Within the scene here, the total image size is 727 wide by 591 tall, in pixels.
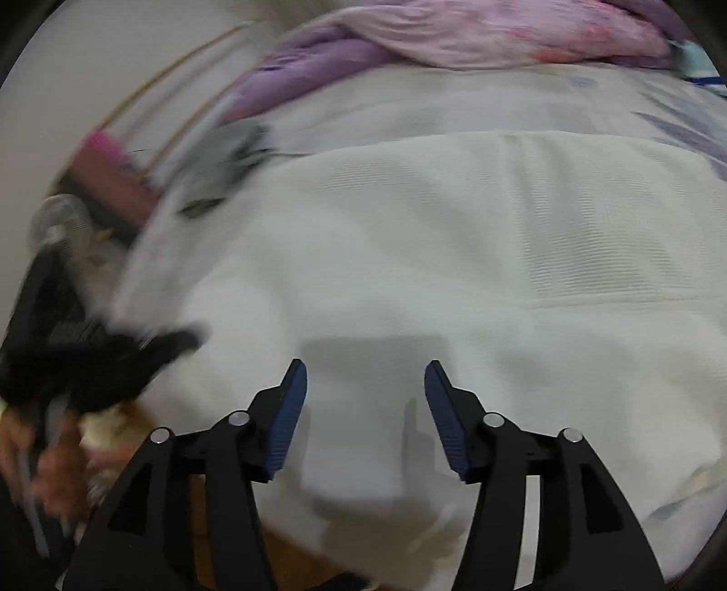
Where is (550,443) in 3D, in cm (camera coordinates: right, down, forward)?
(6.1, 4.8, 6.7)

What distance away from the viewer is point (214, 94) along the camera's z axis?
5.632ft

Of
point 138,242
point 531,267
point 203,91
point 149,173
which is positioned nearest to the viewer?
point 531,267

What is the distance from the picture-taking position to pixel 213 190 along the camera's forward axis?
1.426 ft

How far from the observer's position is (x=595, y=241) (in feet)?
0.457

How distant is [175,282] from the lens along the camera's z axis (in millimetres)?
440

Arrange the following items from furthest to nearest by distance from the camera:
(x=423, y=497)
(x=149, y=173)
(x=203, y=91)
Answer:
(x=203, y=91) > (x=149, y=173) > (x=423, y=497)

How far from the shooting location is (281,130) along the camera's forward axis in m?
0.557

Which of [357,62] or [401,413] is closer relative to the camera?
[401,413]

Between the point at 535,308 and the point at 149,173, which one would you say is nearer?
the point at 535,308

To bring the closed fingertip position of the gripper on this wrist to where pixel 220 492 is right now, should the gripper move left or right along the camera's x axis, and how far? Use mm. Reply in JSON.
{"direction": "left", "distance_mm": 37}

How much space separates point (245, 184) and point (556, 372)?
54.9cm

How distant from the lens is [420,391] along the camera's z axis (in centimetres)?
16.0

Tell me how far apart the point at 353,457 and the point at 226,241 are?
372 mm

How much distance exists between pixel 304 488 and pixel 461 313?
17.0 centimetres

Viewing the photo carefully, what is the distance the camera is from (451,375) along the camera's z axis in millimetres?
155

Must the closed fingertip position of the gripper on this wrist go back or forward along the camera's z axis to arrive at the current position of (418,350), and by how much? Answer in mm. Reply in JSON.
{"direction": "forward", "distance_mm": 41}

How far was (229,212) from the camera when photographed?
1.485 feet

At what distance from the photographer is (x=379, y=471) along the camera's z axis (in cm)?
15.2

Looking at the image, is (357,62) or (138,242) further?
(138,242)

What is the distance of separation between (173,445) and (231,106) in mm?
1160

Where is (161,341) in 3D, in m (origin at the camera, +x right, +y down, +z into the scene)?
(-0.125, 0.029, 0.140)

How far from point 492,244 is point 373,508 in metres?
0.194

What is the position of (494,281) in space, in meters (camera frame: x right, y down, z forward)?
(0.087, -0.010, 0.171)

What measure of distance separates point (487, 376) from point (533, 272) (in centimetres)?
7.6

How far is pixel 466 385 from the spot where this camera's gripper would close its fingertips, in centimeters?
6.3

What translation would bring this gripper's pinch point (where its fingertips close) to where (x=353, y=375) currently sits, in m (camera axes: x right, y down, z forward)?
(-0.008, 0.017, 0.055)
